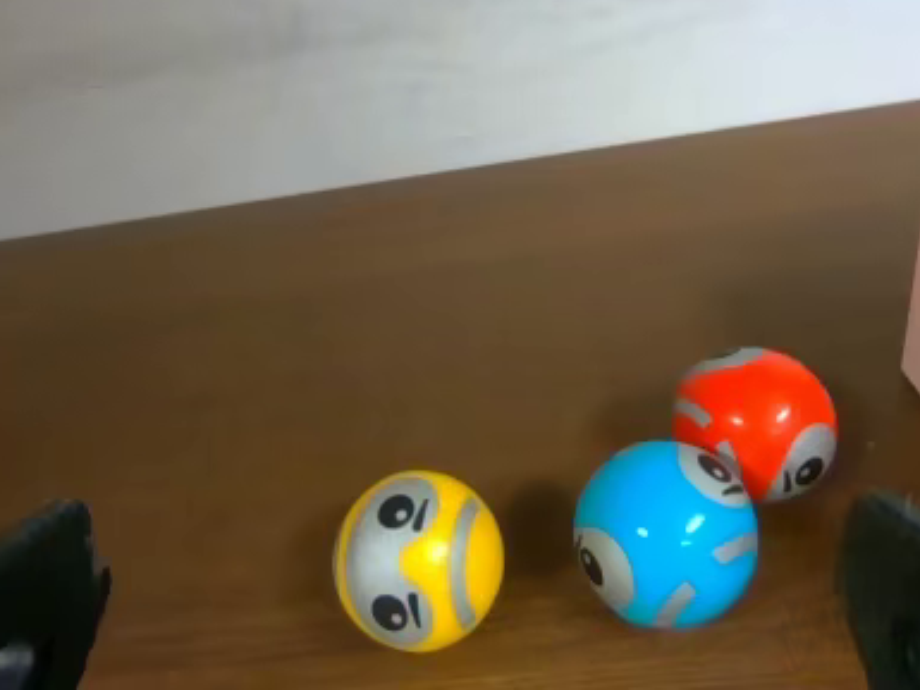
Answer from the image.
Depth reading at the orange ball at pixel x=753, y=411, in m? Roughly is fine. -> 0.27 meters
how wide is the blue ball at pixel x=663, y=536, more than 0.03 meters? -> yep
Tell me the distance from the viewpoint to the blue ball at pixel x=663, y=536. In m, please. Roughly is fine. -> 0.23 meters
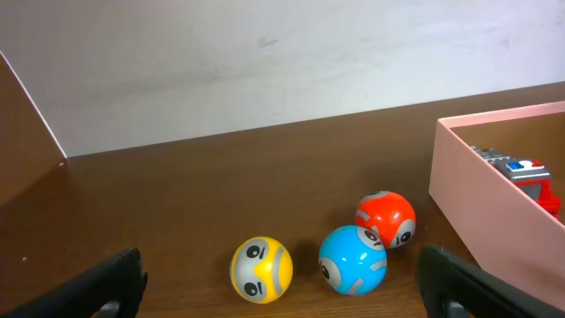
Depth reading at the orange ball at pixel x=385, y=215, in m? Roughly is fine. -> 0.27 meters
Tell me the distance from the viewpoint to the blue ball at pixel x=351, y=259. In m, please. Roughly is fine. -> 0.23 meters
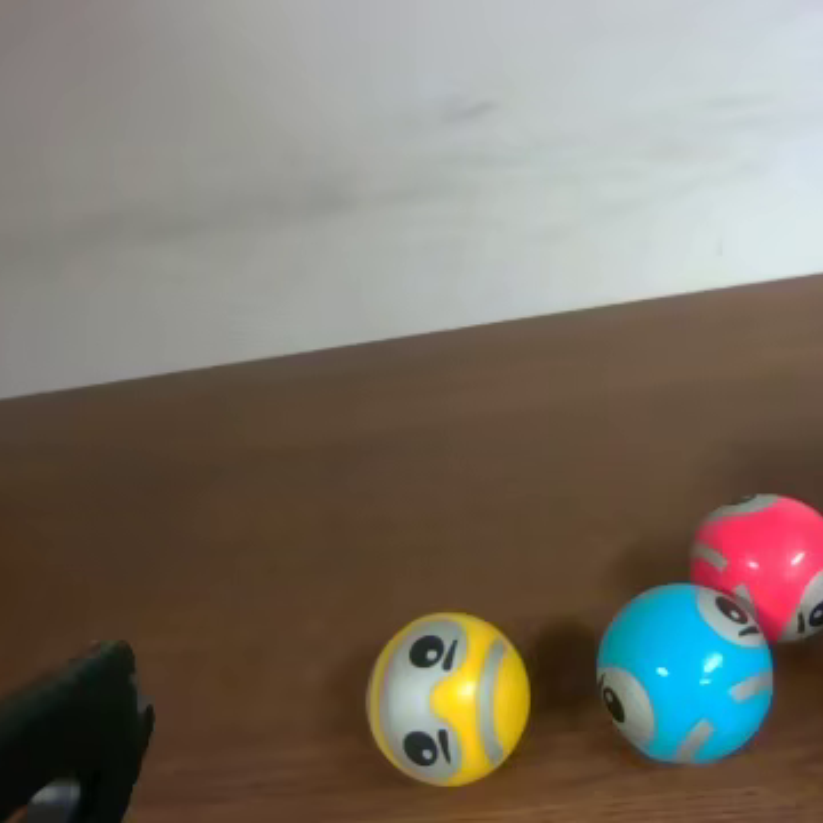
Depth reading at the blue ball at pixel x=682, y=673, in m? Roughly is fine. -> 0.23 meters
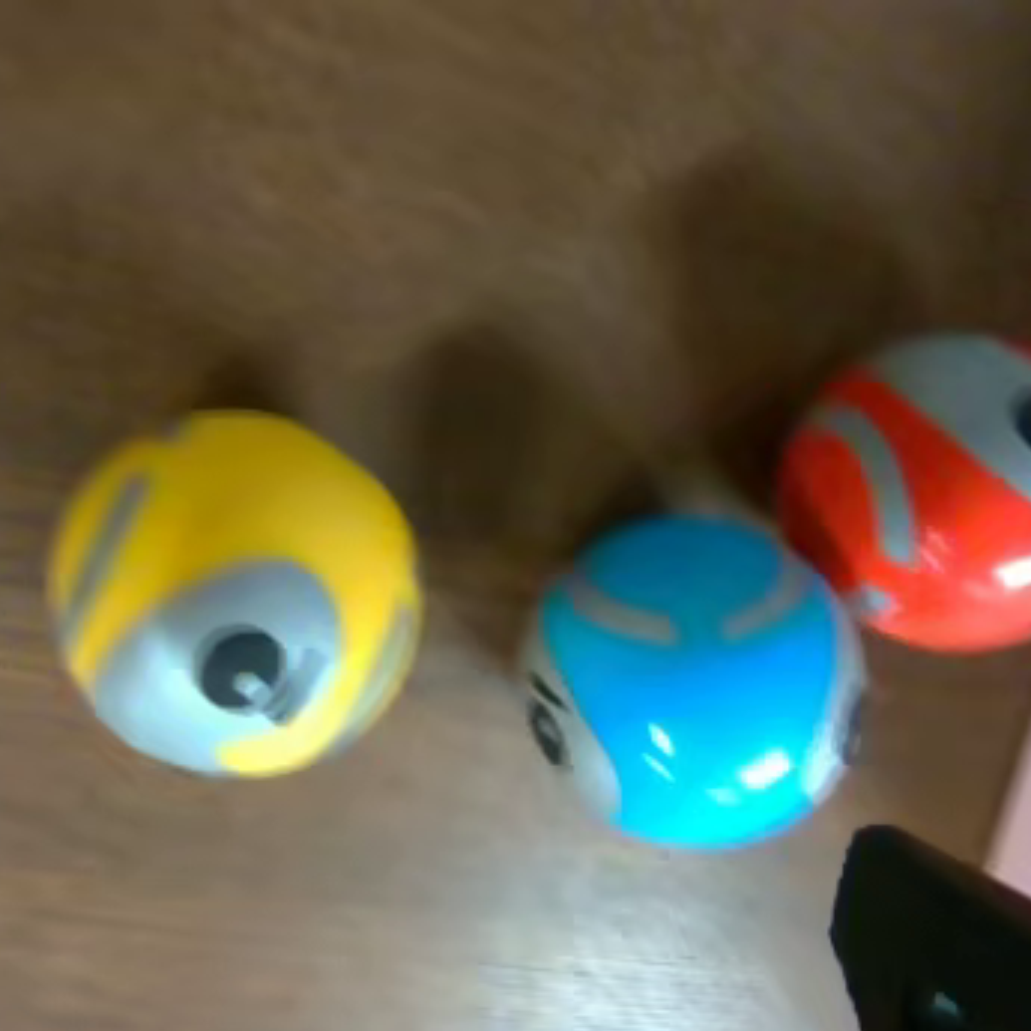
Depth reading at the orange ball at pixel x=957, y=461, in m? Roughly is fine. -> 0.16 meters
